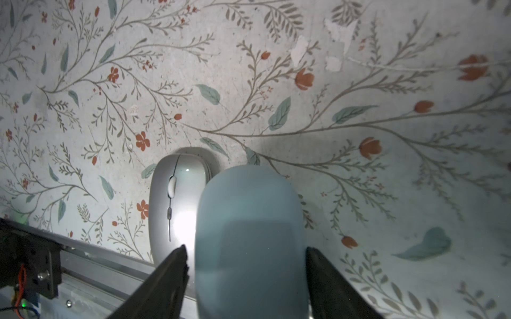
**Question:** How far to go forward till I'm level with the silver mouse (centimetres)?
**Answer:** That'd be 5 centimetres.

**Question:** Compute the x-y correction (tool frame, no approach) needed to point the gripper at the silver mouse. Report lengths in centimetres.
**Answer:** Translate 5 centimetres left and 2 centimetres up.

